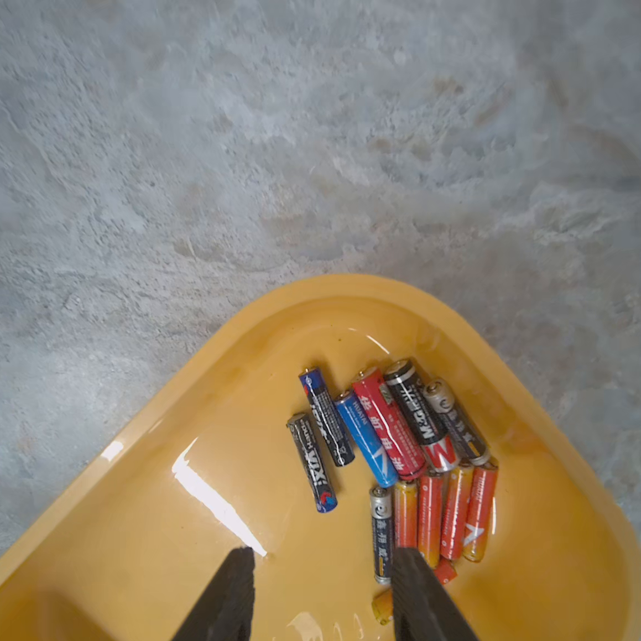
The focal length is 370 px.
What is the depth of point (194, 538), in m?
0.183
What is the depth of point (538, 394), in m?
0.177
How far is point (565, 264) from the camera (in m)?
0.168
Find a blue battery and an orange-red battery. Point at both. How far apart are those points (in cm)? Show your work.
Blue battery: pixel (365, 438), depth ≈ 16.3 cm
Orange-red battery: pixel (454, 517), depth ≈ 16.9 cm
Offset across the image ≈ 5.4 cm
Depth offset = 16.9 − 16.3 = 0.6 cm
Distance = √(offset across the image² + depth offset²) = √(5.4² + 0.6²) = 5.4 cm
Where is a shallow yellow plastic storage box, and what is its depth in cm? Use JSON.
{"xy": [196, 485], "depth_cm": 17.9}
